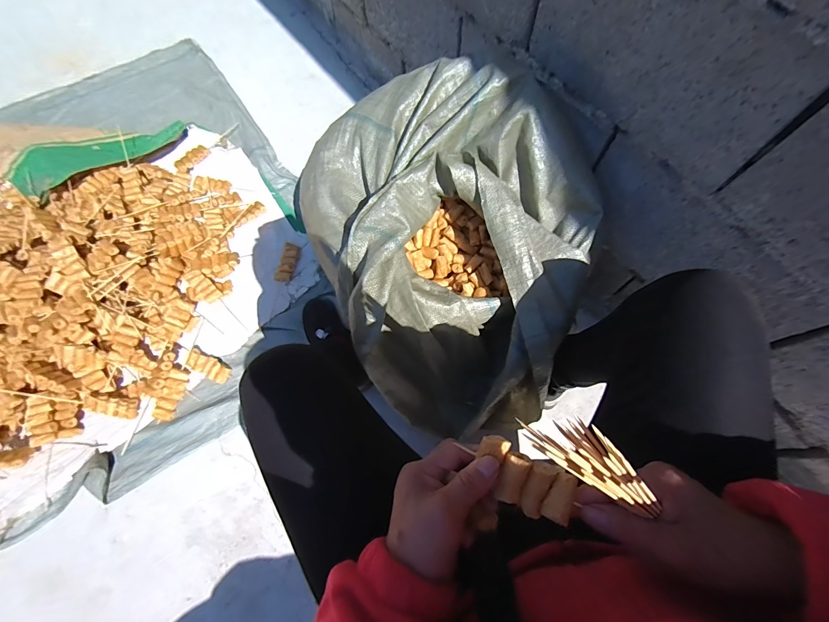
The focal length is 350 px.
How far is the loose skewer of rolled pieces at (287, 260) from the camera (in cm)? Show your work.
Edge pixels: (294, 243), (280, 282)
Actual size ≈ 10.4 cm
Size in the image = √((294 − 280)² + (282 − 243)²) = 41 px
Distance from the camera = focal length × actual size ÷ size in the image = 350 × 10.4 ÷ 41 = 88.8 cm
